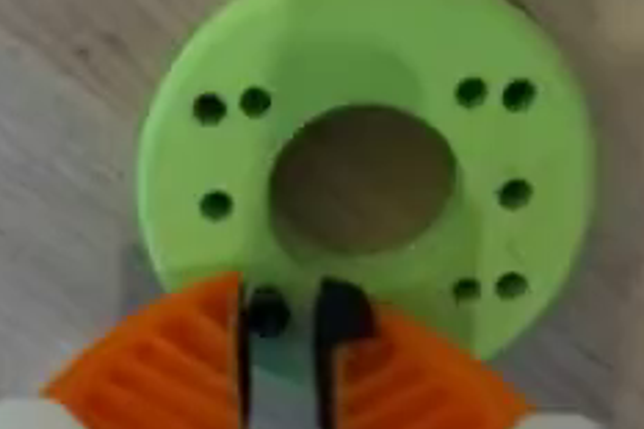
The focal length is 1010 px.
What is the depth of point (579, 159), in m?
0.19
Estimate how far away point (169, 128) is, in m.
0.19
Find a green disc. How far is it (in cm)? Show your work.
Location: (360, 31)
Edge pixels: (139, 184), (590, 139)
Size in the image = √((590 - 139)² + (184 - 139)²) = 453 px
Physical size ≈ 8.7 cm
Distance from the camera = focal length × physical size / size in the image = 1010 × 8.7 / 453 = 19.4 cm
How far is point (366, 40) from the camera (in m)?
0.19
